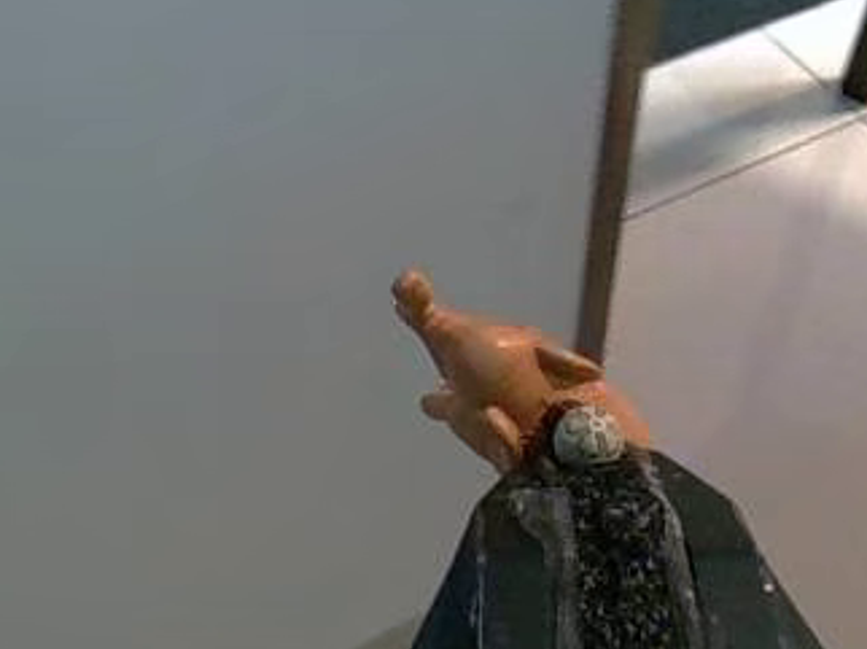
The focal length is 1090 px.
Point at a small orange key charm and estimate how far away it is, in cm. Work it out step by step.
Location: (494, 372)
Edge pixels: (474, 448), (537, 332)
Span in the image = √((537 − 474)² + (448 − 332)²) = 132 px
True span ≈ 1.4 cm
Distance = focal length × true span ÷ span in the image = 1090 × 1.4 ÷ 132 = 11.6 cm
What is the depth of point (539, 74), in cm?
43.2
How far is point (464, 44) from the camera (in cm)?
39.9
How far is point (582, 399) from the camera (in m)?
0.108
